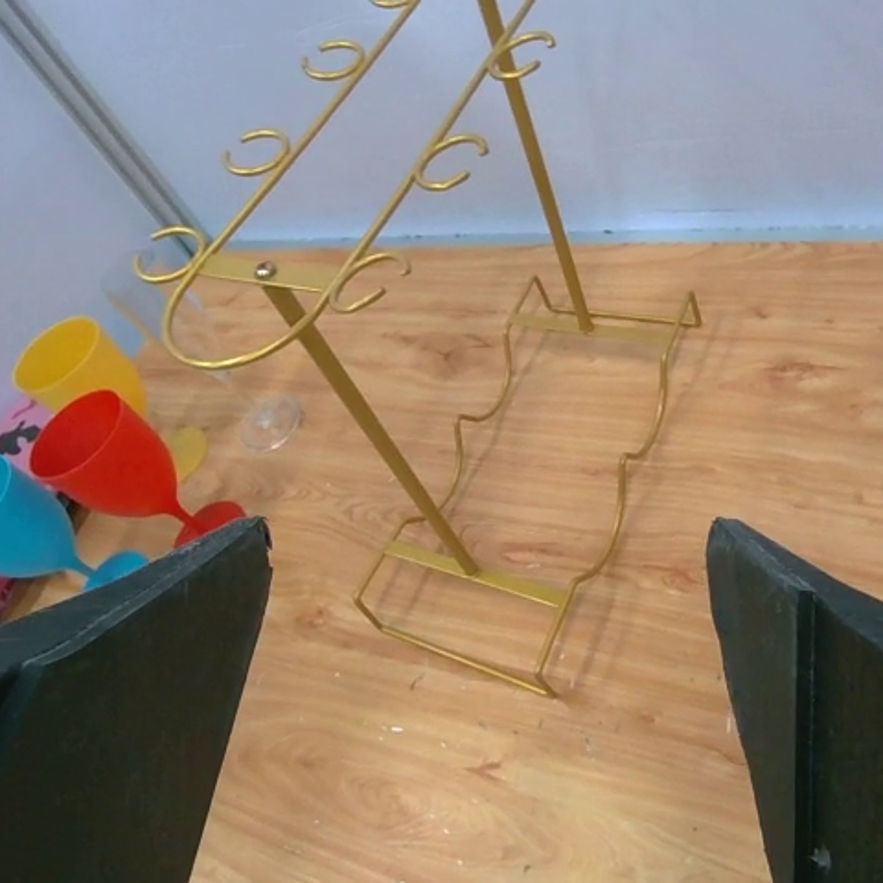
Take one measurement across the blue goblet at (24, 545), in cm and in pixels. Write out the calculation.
Real size ≈ 6.6 cm
Edges: (4, 575), (57, 500)
Size in pixels = √((57 - 4)² + (575 - 500)²) = 92 px
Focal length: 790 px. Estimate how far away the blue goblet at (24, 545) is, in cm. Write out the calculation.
Distance = focal length · real size / size in pixels = 790 · 6.6 / 92 = 56.7 cm
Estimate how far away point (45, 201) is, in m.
0.869
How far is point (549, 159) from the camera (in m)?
0.762
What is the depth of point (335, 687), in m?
0.588
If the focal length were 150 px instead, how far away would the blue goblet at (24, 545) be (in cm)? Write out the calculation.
Distance = focal length · real size / size in pixels = 150 · 6.6 / 92 = 10.8 cm
